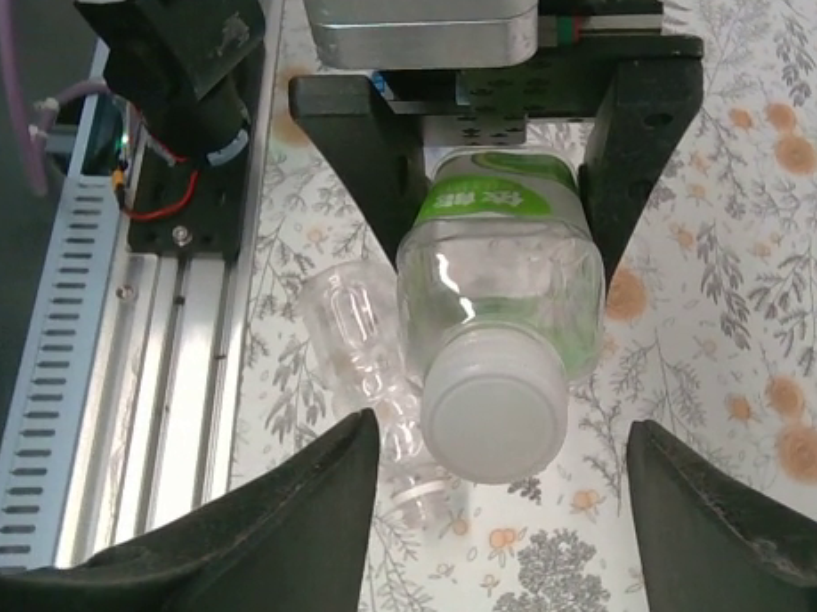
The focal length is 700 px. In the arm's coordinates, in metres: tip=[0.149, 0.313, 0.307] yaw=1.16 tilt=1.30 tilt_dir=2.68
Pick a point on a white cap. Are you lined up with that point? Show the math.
White cap: pixel (497, 424)
Going straight down, the gripper lands at: (501, 436)
Offset right in the image ~ -0.001 m
Offset up in the image ~ 0.002 m
Image right, in the arm's axes = (cos(yaw), sin(yaw)) = (cos(1.16), sin(1.16)) = (0.399, 0.917)
Image up, in the arm's axes = (-sin(yaw), cos(yaw)) = (-0.917, 0.399)
Move = offset right * image right + offset up * image up = -0.001 * (0.399, 0.917) + 0.002 * (-0.917, 0.399) = (-0.002, 0.000) m
Target = tip + move = (0.149, 0.313) + (-0.002, 0.000) = (0.147, 0.313) m
Distance to move = sqrt((-0.002)**2 + 0.000**2) = 0.002 m
Lined up (within 0.02 m)? 0.002 < 0.02, so yes
